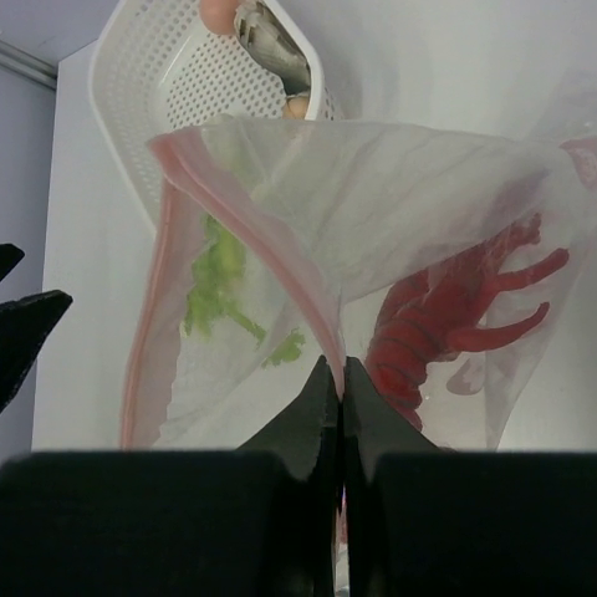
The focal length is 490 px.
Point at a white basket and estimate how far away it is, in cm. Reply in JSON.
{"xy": [164, 75], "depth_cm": 63.5}
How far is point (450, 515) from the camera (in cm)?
3.1
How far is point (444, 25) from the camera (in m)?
0.44
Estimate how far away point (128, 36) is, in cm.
59.5
